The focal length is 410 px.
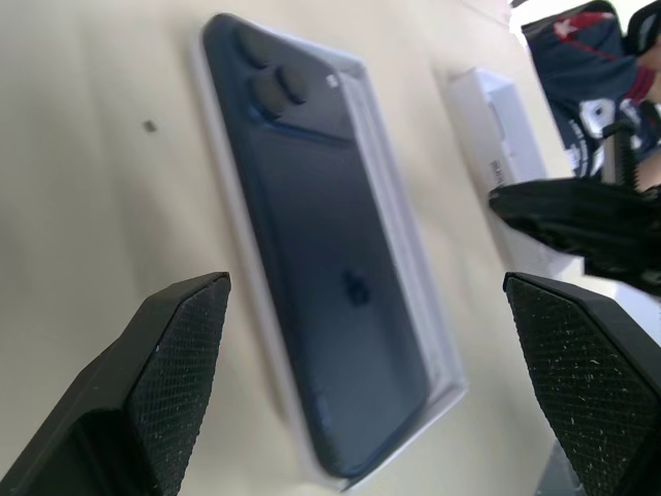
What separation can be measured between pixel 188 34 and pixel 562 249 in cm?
19.0

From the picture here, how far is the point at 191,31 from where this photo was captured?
0.170 m

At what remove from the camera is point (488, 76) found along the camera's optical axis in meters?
0.353

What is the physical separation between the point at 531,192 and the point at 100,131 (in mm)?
169

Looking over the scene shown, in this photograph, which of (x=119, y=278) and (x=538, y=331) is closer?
(x=538, y=331)

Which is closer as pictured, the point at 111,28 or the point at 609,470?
the point at 609,470

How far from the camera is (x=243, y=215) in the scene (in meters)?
0.151

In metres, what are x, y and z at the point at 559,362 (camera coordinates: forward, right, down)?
(0.079, 0.045, 0.022)

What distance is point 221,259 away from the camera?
0.480ft

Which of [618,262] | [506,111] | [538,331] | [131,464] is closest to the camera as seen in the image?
[131,464]

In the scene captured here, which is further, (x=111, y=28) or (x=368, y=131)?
(x=368, y=131)

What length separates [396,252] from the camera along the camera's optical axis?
217mm

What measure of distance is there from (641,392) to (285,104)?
153mm

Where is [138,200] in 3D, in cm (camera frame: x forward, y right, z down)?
(13.3, -6.3, -1.6)

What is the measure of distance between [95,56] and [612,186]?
211 mm

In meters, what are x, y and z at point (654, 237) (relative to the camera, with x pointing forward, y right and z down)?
(0.172, 0.139, -0.005)

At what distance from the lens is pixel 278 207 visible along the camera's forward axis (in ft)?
0.503

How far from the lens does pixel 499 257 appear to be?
332 mm

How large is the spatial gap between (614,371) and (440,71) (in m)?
0.343

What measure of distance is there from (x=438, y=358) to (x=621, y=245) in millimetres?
100

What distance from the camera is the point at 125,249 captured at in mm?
125

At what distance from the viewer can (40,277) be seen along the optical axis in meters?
0.107

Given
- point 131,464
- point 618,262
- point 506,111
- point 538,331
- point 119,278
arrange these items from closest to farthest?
point 131,464, point 538,331, point 119,278, point 618,262, point 506,111
